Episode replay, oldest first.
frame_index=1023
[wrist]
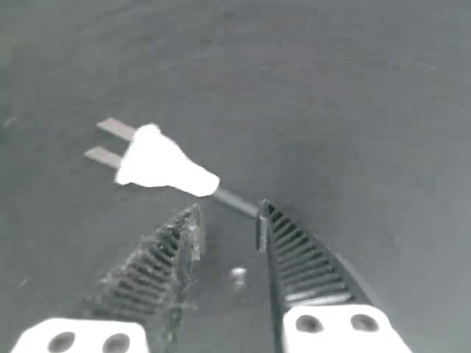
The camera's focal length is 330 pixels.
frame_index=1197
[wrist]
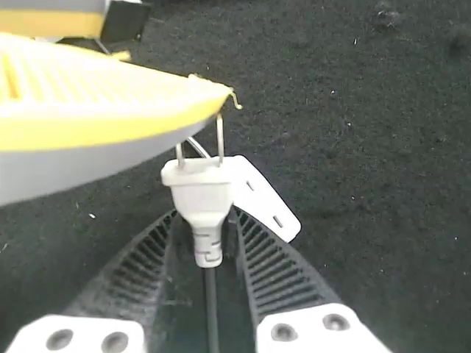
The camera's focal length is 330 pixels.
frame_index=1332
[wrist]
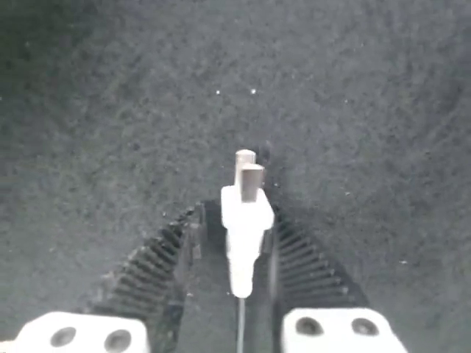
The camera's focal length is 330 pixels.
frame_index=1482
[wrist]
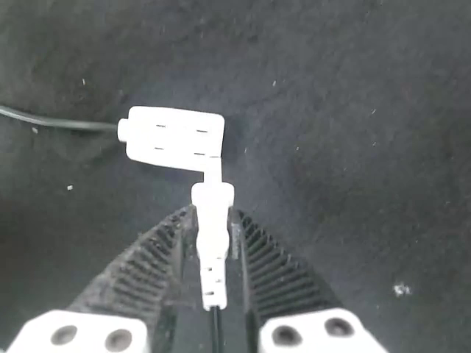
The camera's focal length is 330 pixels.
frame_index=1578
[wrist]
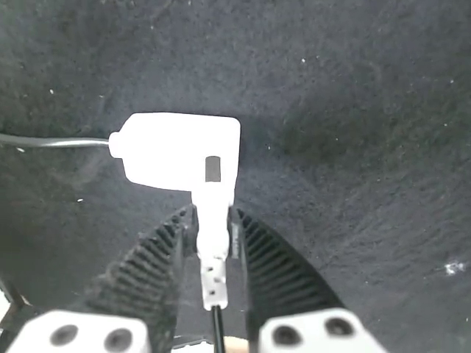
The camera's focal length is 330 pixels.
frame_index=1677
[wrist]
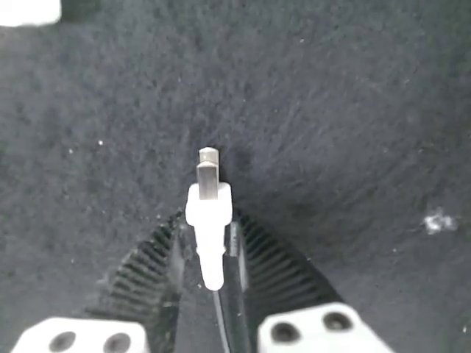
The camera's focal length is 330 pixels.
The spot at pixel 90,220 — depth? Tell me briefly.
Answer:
Somewhere near 0.128 metres.
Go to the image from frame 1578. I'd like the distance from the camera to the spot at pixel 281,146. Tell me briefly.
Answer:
0.154 metres.
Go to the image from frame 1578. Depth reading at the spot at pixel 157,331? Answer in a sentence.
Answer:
I'd say 0.080 metres.
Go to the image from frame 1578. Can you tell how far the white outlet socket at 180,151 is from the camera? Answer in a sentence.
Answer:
It's about 0.140 metres away.
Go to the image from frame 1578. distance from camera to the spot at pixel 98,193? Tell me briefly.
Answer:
About 0.180 metres.
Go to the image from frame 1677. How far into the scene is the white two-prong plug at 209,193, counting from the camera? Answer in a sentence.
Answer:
It's roughly 0.112 metres from the lens.
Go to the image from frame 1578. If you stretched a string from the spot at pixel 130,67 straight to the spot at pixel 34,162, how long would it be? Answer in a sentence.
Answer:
It's about 0.078 metres.
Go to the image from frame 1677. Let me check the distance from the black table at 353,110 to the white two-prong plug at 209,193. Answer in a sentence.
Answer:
My estimate is 0.054 metres.
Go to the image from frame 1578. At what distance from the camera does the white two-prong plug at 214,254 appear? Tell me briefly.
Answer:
Somewhere near 0.123 metres.
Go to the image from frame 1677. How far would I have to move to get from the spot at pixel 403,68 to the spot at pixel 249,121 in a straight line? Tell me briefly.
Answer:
About 0.049 metres, straight-line.
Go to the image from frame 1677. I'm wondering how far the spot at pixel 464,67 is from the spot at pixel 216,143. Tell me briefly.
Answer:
Around 0.080 metres, point to point.
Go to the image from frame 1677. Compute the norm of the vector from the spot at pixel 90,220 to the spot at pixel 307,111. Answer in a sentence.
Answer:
My estimate is 0.090 metres.
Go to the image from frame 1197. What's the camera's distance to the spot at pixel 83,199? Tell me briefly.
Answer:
Close to 0.175 metres.
